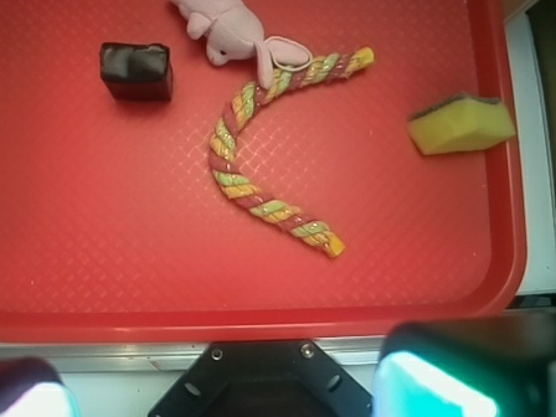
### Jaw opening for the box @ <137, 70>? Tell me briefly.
In reality, the box @ <137, 70> is 4.2 centimeters wide.

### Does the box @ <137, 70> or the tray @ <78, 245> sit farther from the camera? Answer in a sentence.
Between the tray @ <78, 245> and the box @ <137, 70>, the one that lies farther from the camera is the tray.

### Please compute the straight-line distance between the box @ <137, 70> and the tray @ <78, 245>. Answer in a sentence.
The vector from the box @ <137, 70> to the tray @ <78, 245> has a length of 12.2 centimeters.

